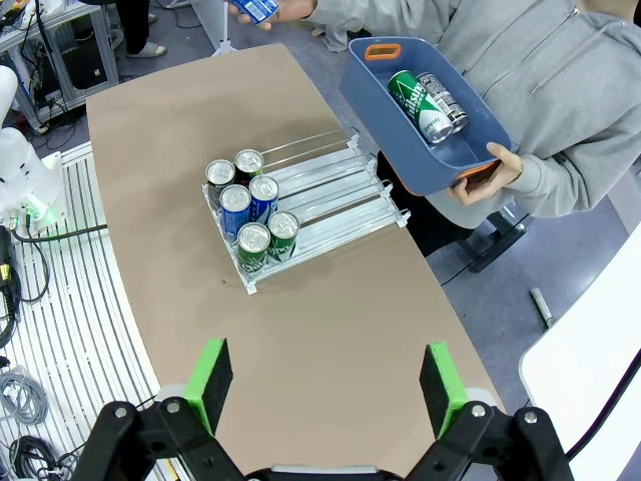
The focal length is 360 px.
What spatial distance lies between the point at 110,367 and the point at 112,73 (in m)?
1.656

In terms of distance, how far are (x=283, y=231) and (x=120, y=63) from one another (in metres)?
2.178

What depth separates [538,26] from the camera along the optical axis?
18.01 inches

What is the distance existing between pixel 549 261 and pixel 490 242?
0.545 metres

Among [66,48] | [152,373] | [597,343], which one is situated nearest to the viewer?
[152,373]

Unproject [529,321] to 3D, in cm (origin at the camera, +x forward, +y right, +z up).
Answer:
(181.6, 120.8, -42.0)

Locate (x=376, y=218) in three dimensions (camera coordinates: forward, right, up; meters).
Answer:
(0.777, 0.122, 0.064)

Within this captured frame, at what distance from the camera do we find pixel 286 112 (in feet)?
2.791

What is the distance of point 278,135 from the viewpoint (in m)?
0.818

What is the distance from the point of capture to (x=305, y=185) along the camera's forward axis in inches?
30.51

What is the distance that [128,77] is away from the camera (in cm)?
186.5

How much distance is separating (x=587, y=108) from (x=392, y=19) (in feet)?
1.322

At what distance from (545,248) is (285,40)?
222.5 cm

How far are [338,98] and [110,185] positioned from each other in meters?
1.684

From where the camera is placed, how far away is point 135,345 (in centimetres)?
71.0

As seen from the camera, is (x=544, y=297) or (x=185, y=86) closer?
(x=185, y=86)

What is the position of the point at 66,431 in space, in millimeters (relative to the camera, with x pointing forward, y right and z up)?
(595, -571, -413)

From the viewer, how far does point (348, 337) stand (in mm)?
672

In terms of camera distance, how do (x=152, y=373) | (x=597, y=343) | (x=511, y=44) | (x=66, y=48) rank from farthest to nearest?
(x=66, y=48) > (x=597, y=343) > (x=152, y=373) > (x=511, y=44)

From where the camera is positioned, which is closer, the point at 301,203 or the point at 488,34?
the point at 488,34

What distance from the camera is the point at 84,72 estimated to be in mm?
1531

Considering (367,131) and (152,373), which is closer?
(152,373)

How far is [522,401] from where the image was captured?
1633 millimetres
